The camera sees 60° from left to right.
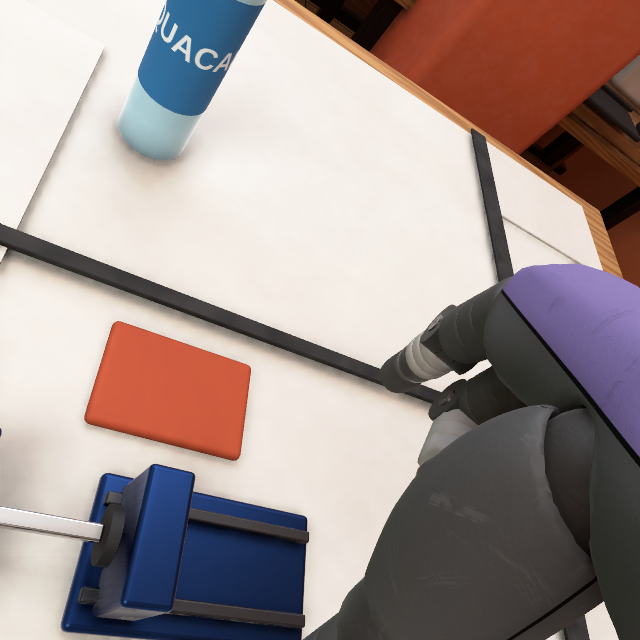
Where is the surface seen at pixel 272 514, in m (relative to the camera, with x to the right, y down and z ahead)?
(-0.042, 0.173, 0.491)

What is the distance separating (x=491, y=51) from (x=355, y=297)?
3.581 ft

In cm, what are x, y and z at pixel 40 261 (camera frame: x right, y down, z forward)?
(-24.8, -5.2, 48.9)

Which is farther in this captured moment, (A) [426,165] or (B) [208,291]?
(A) [426,165]

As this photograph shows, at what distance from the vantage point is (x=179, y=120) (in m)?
0.576

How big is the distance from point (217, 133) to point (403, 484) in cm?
48.3

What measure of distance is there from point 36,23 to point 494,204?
30.38 inches

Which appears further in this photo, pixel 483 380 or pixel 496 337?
pixel 483 380

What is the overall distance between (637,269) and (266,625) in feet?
9.462

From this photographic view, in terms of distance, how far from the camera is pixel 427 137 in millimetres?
1030

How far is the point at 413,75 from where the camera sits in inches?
60.45

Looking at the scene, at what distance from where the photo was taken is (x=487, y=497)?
0.078 meters

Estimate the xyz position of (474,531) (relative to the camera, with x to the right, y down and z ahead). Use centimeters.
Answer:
(2.2, 3.0, 7.8)

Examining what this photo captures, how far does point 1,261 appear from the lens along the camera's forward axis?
1.533 ft

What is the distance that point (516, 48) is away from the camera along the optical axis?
144.6 centimetres

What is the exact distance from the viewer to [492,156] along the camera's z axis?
3.751ft

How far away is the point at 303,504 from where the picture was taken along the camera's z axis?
52.3 cm

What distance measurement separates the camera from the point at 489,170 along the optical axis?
108.8 cm

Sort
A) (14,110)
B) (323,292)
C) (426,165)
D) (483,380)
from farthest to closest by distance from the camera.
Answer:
1. (426,165)
2. (323,292)
3. (14,110)
4. (483,380)

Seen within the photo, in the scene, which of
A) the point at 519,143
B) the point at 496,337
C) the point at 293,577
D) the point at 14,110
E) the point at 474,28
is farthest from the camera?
the point at 519,143

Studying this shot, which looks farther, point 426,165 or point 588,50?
point 588,50

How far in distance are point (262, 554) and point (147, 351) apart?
8.01 inches
